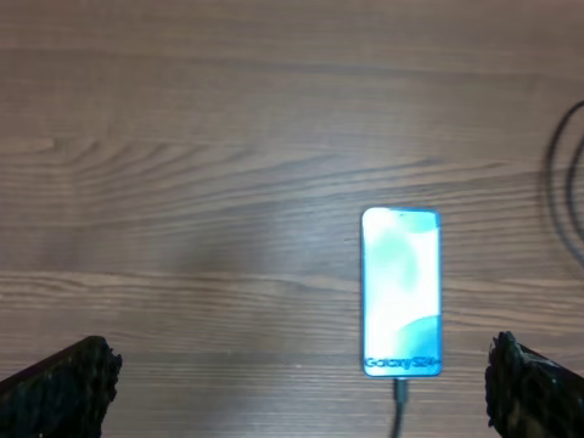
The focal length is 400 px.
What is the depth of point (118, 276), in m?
0.36
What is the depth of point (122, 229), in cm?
36.4
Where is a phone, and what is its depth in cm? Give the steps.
Location: (400, 230)
Edge pixels: (401, 208), (401, 377)
Size in pixels = 377 - 208 = 169 px
Actual size ~ 15.9 cm
Distance from the camera = focal length * actual size / size in pixels = 400 * 15.9 / 169 = 37.6 cm
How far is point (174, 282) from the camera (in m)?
0.36
